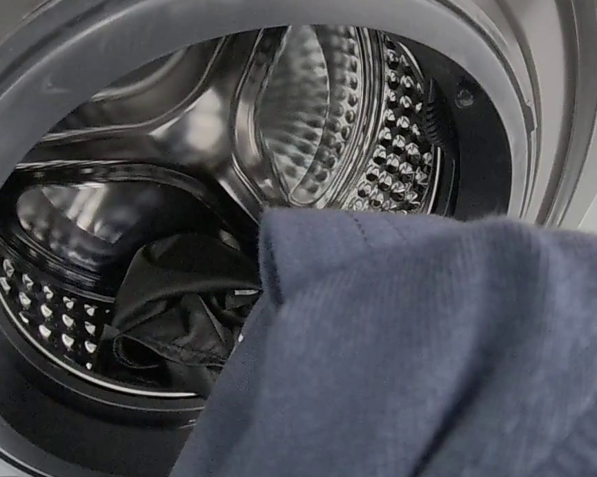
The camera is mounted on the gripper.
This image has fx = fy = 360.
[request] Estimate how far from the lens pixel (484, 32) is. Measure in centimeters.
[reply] 10.8
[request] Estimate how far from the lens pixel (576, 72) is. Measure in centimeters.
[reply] 15.5
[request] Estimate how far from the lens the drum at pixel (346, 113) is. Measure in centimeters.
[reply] 47.0
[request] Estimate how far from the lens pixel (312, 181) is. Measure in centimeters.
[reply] 52.4
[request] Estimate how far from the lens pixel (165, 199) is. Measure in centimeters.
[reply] 41.0
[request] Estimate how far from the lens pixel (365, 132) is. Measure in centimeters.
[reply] 48.2
